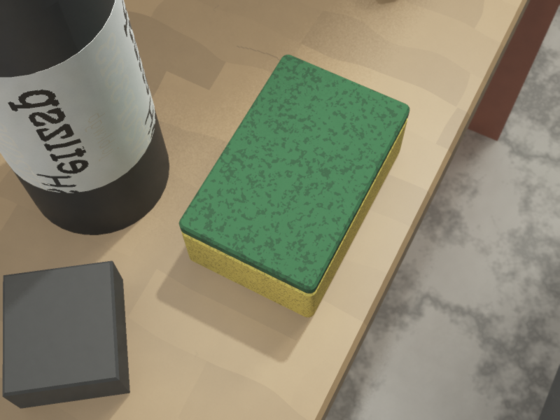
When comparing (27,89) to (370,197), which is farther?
(370,197)

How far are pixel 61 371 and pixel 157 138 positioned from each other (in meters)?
0.095

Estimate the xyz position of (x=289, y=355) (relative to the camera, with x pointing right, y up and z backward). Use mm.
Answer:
(4, -56, -315)

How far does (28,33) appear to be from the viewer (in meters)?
0.219

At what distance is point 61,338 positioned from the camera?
0.296 m

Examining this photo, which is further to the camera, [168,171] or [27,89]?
[168,171]

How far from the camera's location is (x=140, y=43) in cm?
37.8

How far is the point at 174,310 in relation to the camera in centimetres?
32.4

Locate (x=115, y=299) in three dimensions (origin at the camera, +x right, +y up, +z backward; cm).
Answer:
(-6.1, -3.3, -30.5)

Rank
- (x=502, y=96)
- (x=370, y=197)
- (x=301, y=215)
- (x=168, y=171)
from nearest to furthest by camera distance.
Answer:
(x=301, y=215) < (x=370, y=197) < (x=168, y=171) < (x=502, y=96)

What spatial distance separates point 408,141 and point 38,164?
0.515 feet

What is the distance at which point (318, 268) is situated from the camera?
292mm

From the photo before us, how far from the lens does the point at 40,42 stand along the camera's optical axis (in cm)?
22.4

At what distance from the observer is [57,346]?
0.967ft

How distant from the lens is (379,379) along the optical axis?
118.4cm

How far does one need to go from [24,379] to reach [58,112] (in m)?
0.100

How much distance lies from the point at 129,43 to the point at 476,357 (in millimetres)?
1026

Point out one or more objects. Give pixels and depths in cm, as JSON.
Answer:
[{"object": "block", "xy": [64, 335], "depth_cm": 29.6}]
